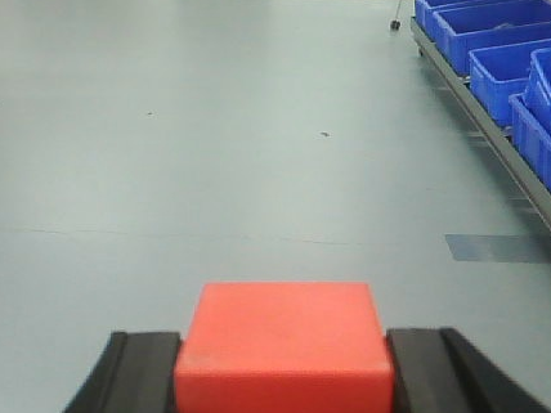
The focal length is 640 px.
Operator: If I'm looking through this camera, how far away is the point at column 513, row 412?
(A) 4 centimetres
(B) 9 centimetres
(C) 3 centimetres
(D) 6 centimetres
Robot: (B) 9 centimetres
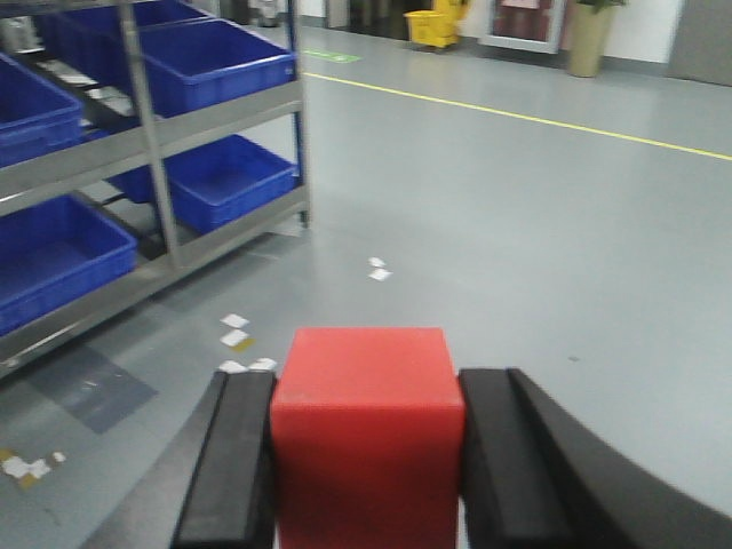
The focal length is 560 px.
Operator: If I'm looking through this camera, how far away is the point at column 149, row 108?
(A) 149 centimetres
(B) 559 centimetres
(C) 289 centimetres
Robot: (A) 149 centimetres
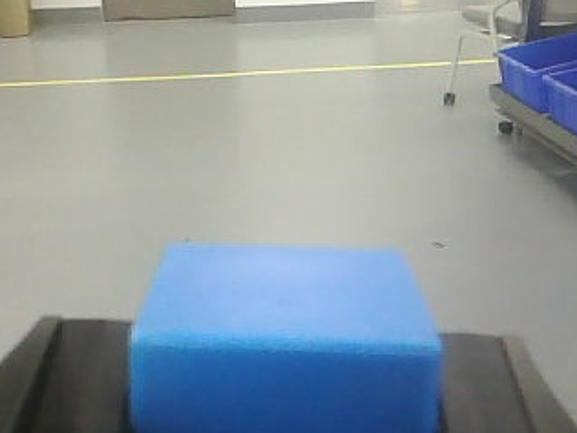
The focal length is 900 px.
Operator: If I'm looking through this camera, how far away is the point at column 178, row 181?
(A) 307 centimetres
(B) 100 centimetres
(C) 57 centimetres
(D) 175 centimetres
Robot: (A) 307 centimetres
